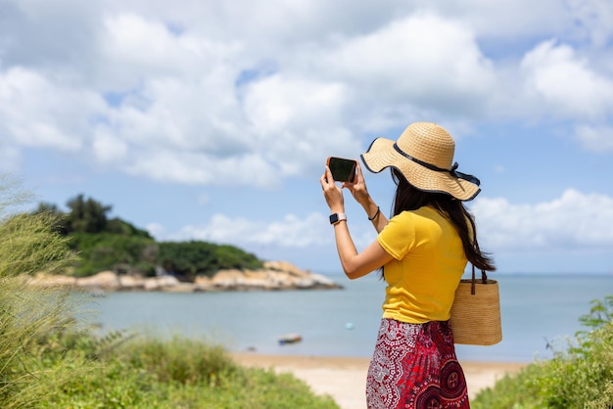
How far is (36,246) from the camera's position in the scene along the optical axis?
11.4 feet

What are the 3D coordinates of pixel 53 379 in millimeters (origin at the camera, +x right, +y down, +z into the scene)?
(-1426, 985, 3539)

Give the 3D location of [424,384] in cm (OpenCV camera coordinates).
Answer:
(47, 71, 248)

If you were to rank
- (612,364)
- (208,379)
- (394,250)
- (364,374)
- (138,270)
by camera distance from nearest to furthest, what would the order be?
(394,250) → (612,364) → (208,379) → (364,374) → (138,270)

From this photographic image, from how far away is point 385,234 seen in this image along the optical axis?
2396 millimetres

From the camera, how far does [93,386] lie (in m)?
4.90

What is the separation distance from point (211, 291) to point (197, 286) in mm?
1077

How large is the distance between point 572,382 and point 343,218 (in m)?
2.60

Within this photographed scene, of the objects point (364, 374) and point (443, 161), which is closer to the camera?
point (443, 161)

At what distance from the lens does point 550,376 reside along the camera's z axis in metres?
4.78

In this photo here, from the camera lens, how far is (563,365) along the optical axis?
4438 mm

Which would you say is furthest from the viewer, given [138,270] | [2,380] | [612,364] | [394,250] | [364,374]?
[138,270]

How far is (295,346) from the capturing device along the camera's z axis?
1847cm

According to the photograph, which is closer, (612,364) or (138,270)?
(612,364)

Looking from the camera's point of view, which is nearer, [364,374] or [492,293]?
[492,293]

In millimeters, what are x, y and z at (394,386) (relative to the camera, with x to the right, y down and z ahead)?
(344, 712, 2463)

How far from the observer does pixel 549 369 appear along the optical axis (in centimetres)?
493

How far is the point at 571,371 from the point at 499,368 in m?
8.91

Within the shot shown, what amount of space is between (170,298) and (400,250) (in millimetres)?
37005

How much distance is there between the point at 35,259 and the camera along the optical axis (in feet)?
10.8

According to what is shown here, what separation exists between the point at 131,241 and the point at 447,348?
4542 cm

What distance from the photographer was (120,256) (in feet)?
147

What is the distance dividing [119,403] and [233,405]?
4.27ft
